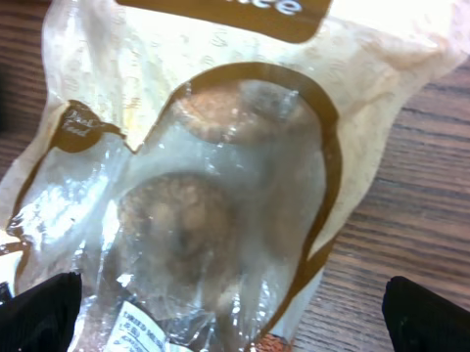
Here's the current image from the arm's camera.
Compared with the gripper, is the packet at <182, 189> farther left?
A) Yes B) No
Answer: A
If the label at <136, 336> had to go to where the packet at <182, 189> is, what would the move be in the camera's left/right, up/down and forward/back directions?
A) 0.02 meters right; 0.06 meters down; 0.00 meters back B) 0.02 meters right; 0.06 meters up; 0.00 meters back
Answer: B
